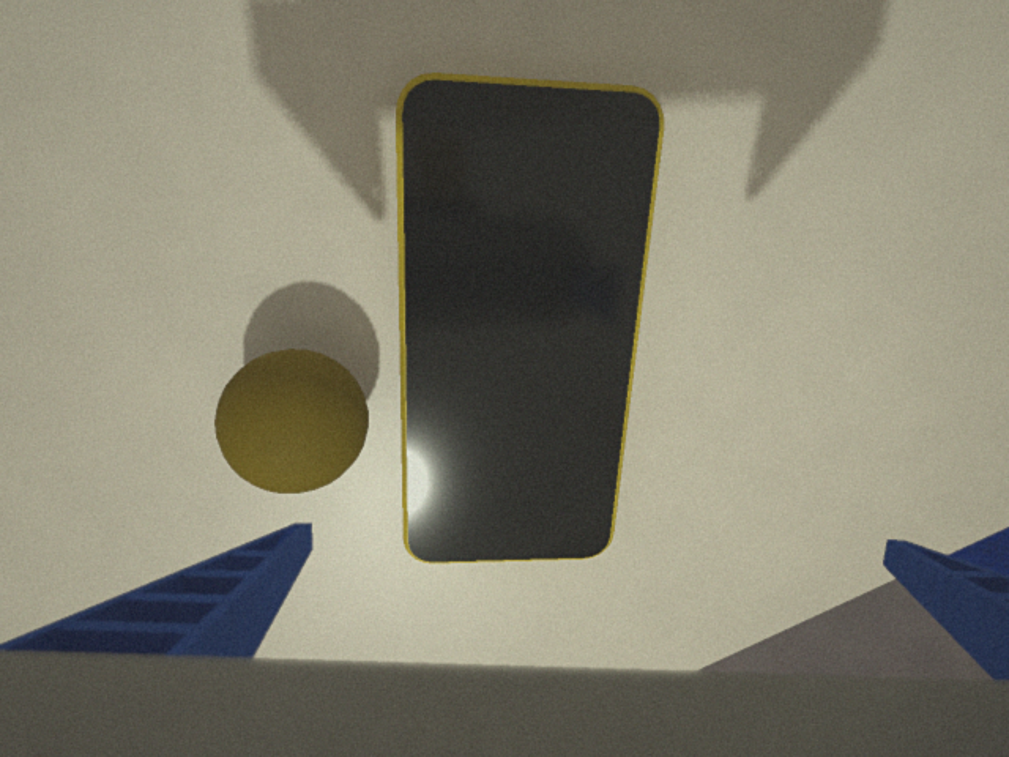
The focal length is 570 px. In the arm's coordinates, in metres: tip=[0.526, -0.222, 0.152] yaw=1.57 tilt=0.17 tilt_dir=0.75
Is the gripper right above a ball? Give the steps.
Ball: at (292, 421)
Spot straight below the gripper: (530, 385)
Error right in the picture: about -0.068 m
Error up in the picture: about 0.003 m
Picture right, in the arm's axes = (cos(yaw), sin(yaw)) = (cos(1.57), sin(1.57)) = (0.001, 1.000)
Picture up, in the arm's axes = (-sin(yaw), cos(yaw)) = (-1.000, 0.001)
Move = error right * picture right + error up * picture up = -0.068 * (0.001, 1.000) + 0.003 * (-1.000, 0.001) = (-0.003, -0.068) m
New position = tip + move = (0.526, -0.222) + (-0.003, -0.068) = (0.523, -0.290) m
Length of the move = sqrt((-0.003)^2 + (-0.068)^2) = 0.068 m
Lined up (within 0.02 m)? 0.068 >= 0.02, so no
